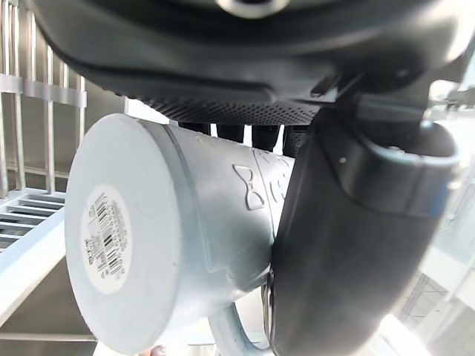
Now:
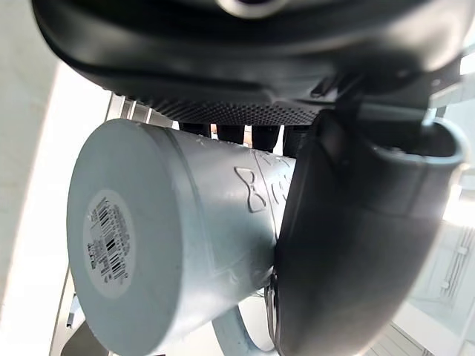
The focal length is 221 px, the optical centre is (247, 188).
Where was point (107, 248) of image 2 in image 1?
moved
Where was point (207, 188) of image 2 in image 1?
moved
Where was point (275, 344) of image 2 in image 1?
moved
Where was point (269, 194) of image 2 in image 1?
moved
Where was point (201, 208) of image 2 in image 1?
moved
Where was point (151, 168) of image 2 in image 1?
moved
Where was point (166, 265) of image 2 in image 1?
moved
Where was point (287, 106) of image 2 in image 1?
on the gripper
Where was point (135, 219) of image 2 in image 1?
moved
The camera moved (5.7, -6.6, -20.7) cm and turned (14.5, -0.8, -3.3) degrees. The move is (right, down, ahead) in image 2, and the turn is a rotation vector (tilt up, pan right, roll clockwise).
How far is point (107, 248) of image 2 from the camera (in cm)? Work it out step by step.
In image 1: it moved, so can't triangulate
Depth: about 7.3 cm
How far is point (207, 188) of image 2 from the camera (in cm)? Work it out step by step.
In image 1: it moved, so can't triangulate
Depth: about 6.4 cm
